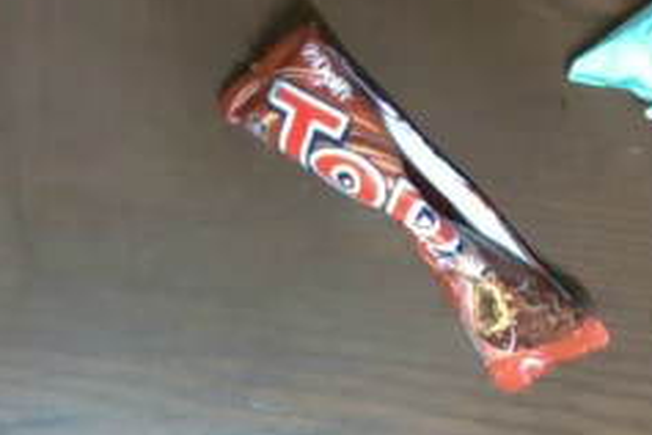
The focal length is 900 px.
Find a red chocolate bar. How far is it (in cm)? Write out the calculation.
Location: (301, 100)
Opposite edges: (262, 59), (552, 364)
Size in the image = sqrt((552 - 262)^2 + (364 - 59)^2) = 421 px
Physical size: about 16.6 cm
Depth = focal length * physical size / size in the image = 900 * 16.6 / 421 = 35.5 cm
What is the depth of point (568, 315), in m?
0.363
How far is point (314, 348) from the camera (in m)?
0.367
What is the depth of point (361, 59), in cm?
36.7
